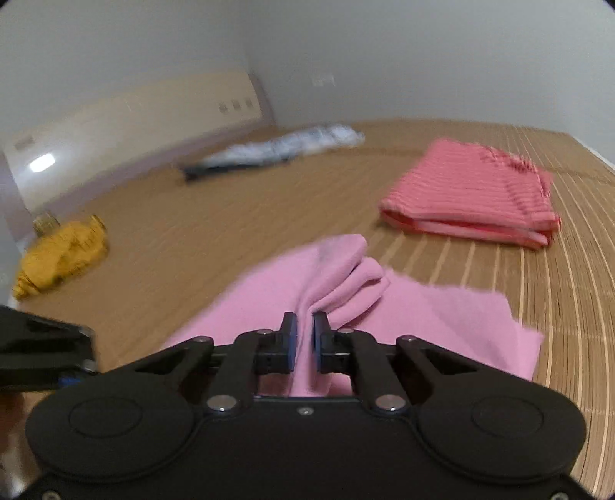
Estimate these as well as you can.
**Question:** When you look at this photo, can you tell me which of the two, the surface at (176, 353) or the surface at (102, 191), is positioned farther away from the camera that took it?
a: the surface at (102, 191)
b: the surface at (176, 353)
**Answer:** a: the surface at (102, 191)

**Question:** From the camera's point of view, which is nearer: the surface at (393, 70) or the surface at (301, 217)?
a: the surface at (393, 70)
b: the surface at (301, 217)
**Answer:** b: the surface at (301, 217)

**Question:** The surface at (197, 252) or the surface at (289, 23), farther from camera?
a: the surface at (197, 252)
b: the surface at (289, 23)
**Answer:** b: the surface at (289, 23)

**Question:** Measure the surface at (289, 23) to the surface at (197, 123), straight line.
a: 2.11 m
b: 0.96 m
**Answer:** b: 0.96 m

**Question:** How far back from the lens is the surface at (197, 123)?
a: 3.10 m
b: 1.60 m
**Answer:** b: 1.60 m

